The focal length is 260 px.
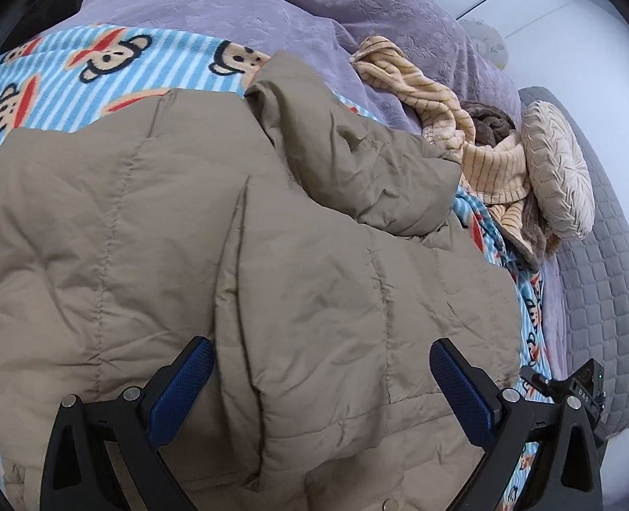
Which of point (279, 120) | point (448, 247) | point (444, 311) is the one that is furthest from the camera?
point (448, 247)

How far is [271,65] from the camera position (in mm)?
161

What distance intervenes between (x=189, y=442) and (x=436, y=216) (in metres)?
0.267

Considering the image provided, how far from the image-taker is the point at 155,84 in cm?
15.0

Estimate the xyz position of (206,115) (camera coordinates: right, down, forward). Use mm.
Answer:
(-65, -84, 129)

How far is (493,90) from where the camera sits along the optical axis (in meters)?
0.486

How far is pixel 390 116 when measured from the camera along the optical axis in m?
0.364

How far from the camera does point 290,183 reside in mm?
168

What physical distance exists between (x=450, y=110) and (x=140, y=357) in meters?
0.537

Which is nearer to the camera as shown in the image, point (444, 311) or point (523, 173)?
point (444, 311)

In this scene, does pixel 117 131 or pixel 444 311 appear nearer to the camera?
pixel 117 131

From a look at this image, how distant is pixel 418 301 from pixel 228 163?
5.99 inches

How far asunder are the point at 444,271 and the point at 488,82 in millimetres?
663

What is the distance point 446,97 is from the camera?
14.23 inches

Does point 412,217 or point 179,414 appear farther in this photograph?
point 412,217

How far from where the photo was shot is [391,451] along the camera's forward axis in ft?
0.459

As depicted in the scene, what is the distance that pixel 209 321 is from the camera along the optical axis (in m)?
0.101

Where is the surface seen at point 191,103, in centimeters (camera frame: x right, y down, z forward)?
(-7.5, -9.3, 12.5)

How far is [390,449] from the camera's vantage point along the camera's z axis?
0.140 m

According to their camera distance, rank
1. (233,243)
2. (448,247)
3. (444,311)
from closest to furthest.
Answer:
(233,243)
(444,311)
(448,247)

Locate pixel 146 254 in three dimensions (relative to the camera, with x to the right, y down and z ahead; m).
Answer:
(-0.070, -0.001, 0.091)

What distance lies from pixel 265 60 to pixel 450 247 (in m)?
0.284
